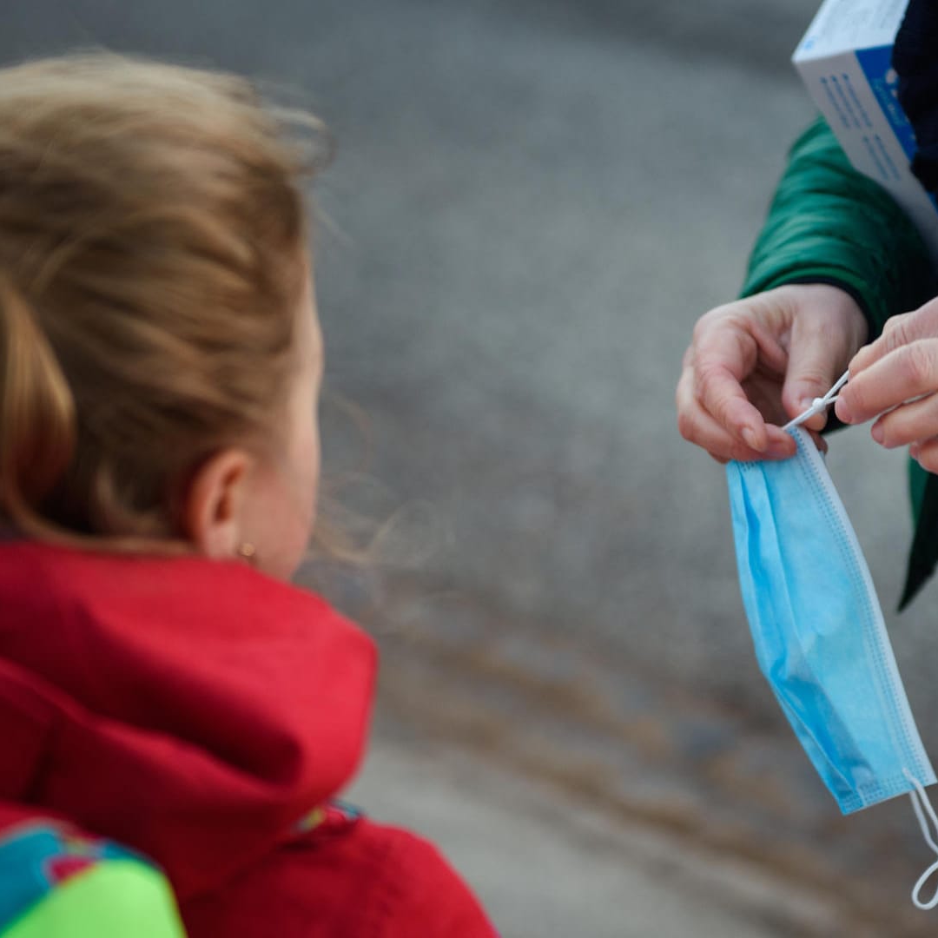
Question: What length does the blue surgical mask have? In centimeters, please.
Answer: About 22.7 centimeters

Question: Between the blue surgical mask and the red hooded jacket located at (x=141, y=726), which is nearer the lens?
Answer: The red hooded jacket

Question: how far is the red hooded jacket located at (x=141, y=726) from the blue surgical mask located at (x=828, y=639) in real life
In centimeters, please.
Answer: About 36.0 centimeters

